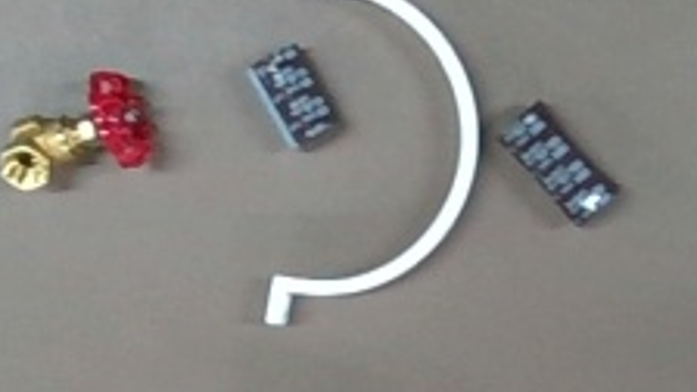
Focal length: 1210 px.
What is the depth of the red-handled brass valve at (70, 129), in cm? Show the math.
Physical span ≈ 7.6 cm
Endpoints: (7, 144), (146, 112)
Span in pixels = √((146 - 7)² + (144 - 112)²) = 143 px
Depth = focal length × physical span / span in pixels = 1210 × 7.6 / 143 = 64.3 cm
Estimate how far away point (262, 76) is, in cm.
61.0
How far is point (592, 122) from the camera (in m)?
0.62
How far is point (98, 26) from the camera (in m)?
0.64
